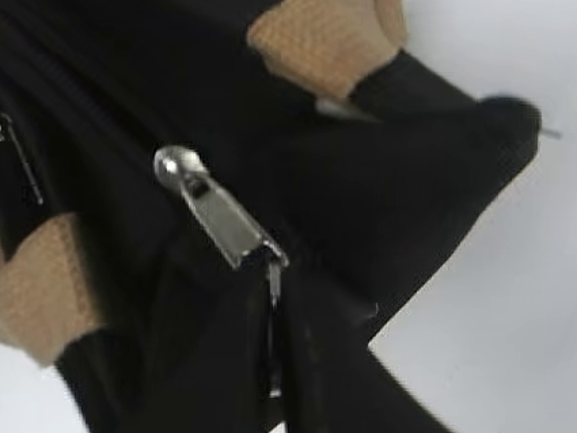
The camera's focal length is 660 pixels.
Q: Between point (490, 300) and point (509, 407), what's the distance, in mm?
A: approximately 45 mm
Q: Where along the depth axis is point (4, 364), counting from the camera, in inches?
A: approximately 12.9 in
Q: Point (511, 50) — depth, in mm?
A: approximately 294 mm
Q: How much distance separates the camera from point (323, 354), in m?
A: approximately 0.089 m
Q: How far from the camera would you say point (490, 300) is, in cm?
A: approximately 29.0 cm
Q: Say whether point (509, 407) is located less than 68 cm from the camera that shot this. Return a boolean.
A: true
